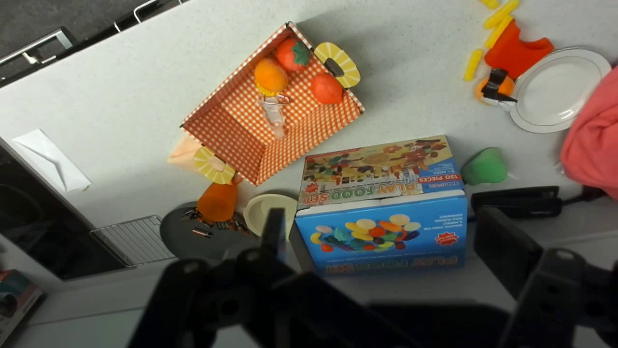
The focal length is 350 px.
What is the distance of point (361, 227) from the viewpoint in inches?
23.79

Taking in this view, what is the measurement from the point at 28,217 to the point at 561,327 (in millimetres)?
1218

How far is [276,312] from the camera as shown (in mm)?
96

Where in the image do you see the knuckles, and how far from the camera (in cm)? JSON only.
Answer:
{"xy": [560, 263], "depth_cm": 11.0}

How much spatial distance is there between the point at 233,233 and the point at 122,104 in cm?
38.5

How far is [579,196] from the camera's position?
71.9 cm

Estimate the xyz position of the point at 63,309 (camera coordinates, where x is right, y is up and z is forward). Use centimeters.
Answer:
(-77.8, -42.6, 111.9)

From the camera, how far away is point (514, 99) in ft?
1.834

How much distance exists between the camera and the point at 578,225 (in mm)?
681

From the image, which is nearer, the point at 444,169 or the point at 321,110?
the point at 444,169

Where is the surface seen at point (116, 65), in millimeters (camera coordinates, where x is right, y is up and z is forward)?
(-362, 203, 662)

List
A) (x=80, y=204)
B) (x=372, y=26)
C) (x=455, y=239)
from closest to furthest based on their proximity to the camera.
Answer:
(x=372, y=26) → (x=455, y=239) → (x=80, y=204)

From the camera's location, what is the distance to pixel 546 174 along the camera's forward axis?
0.709m

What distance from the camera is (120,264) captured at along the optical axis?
41.97 inches

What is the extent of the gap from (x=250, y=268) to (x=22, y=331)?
143.5cm

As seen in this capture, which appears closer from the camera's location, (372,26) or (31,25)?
(372,26)

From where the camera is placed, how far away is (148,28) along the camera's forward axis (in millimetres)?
613

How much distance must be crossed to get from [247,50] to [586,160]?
2.030 feet
